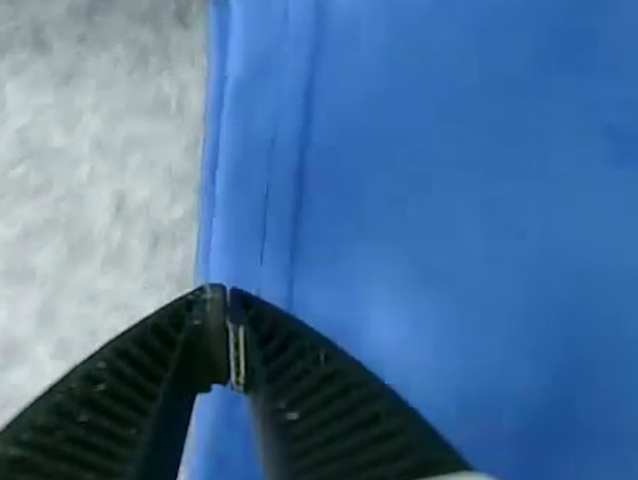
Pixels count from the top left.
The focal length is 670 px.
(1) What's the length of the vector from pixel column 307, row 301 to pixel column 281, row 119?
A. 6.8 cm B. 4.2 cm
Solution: B
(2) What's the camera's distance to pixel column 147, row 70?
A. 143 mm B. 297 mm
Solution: A
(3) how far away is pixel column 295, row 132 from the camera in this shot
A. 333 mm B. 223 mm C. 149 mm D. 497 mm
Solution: C
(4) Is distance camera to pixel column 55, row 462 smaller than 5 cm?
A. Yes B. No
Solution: B
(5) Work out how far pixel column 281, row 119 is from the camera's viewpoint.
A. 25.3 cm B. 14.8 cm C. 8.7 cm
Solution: B
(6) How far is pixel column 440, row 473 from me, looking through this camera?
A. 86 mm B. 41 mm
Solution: A
